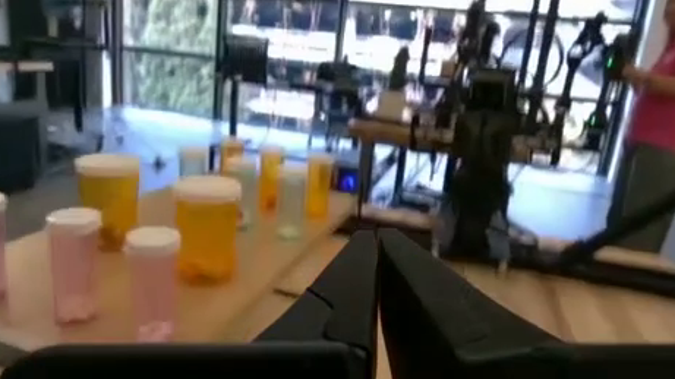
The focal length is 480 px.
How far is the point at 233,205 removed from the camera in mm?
325

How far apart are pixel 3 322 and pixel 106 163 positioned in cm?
13.4

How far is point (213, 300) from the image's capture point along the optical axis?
0.31m

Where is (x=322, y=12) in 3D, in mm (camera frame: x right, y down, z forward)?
(-125, -1485, 3904)

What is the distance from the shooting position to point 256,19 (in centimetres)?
403.5

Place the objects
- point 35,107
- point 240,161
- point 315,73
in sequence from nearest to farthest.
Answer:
point 240,161, point 35,107, point 315,73

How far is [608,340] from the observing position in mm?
589

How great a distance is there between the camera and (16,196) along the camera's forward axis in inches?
114.19

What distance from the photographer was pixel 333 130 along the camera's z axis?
13.144 ft

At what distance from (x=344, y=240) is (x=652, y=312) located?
458 mm

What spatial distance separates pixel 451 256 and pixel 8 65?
11.398 feet

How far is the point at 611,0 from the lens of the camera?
357.2 centimetres

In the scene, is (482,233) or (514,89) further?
(482,233)

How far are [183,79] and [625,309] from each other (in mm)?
4197

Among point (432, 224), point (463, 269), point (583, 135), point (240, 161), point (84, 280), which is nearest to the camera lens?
point (84, 280)

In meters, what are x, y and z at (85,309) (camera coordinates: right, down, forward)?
(-0.143, 0.068, 0.269)

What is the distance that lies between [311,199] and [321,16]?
147.00 inches

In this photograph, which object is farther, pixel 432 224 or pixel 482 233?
pixel 432 224

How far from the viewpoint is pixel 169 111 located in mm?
4358

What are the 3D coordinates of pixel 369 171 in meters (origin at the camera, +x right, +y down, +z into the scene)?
(0.149, -0.084, 2.219)

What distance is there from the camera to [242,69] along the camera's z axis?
13.274 ft
